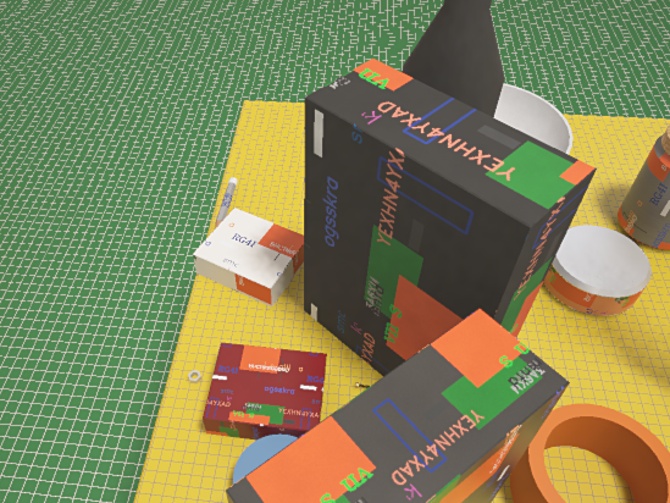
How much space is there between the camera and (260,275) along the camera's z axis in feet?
1.760

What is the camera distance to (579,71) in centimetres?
205.3

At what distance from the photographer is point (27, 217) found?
1.517 m

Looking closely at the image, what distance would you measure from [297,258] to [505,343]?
0.287 m

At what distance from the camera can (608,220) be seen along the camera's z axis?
2.107 feet

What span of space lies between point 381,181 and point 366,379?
0.648 feet

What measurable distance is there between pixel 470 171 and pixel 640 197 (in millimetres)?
334

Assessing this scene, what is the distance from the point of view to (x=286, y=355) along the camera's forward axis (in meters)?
0.483

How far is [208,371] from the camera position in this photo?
50.0 cm

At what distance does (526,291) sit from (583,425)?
12.8cm

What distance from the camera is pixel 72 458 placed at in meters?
1.096

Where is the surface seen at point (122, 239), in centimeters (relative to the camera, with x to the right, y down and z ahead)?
(-53.4, -3.0, 147.9)

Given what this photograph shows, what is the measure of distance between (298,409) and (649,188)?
0.382 meters

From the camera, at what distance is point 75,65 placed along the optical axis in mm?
2015

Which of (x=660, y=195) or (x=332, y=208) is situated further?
(x=660, y=195)

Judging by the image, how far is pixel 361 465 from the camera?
257 mm

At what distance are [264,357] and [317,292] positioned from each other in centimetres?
7.1

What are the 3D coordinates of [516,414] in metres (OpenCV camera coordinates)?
(0.080, 0.073, 0.277)

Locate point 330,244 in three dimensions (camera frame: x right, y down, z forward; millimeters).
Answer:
(-4, -5, 455)
